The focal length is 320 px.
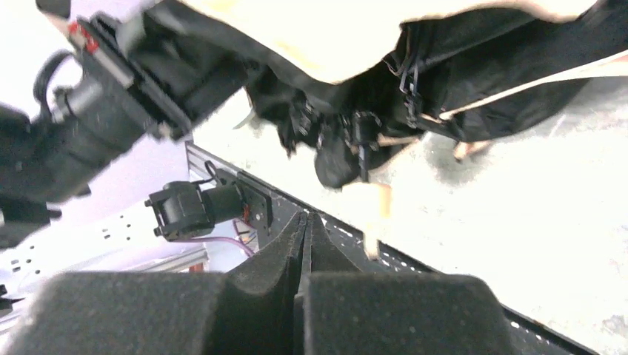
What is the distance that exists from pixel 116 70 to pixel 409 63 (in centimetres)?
19.0

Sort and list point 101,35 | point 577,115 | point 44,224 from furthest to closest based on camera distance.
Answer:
point 44,224
point 101,35
point 577,115

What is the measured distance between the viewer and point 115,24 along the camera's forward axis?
22.2 cm

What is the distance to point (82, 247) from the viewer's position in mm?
435

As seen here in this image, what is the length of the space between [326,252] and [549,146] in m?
0.187

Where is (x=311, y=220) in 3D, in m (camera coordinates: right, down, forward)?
(-0.003, 0.018, 0.129)

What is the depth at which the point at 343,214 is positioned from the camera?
37.8 centimetres

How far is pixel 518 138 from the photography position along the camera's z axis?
215 mm

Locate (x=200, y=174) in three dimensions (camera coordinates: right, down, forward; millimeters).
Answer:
(-281, -4, 755)

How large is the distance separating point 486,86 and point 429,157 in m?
0.111

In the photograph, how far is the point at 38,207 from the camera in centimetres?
25.3

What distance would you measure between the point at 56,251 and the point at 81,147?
11.44 inches

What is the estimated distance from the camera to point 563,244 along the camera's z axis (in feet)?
0.681

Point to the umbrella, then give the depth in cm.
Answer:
(444, 89), 18.0 cm

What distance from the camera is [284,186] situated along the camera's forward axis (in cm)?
47.0

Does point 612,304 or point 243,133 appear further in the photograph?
point 243,133

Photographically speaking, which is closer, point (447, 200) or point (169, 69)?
point (169, 69)

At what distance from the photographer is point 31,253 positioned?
416 mm
